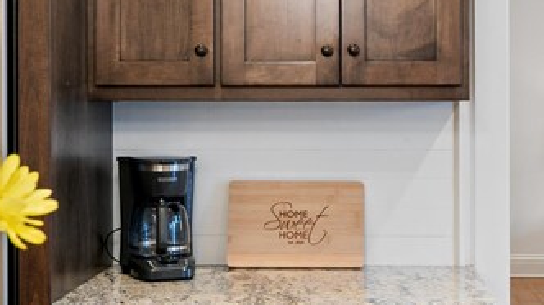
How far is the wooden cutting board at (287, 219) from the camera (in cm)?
264.3
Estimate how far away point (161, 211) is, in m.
2.441
